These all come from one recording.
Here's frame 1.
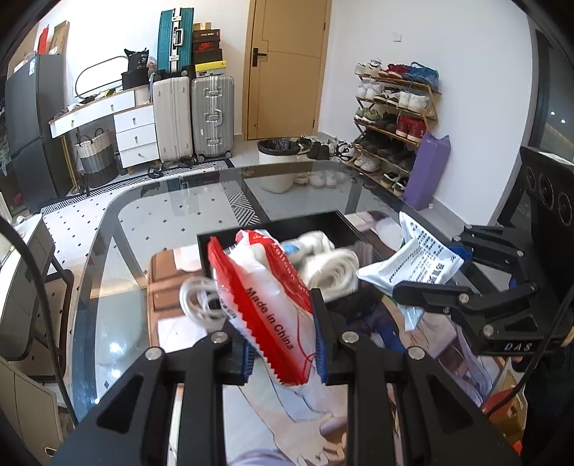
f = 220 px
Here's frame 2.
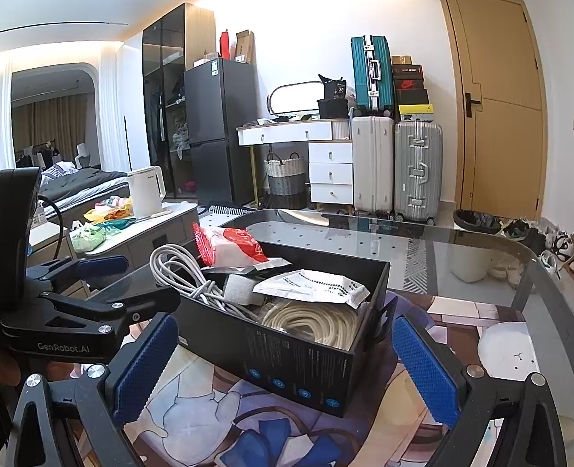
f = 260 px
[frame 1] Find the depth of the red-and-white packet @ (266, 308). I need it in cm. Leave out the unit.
7.6
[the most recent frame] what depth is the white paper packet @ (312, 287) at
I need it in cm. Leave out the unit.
20.1
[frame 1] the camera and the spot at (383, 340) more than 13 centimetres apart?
Yep.
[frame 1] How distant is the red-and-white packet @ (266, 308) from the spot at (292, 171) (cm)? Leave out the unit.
54.5
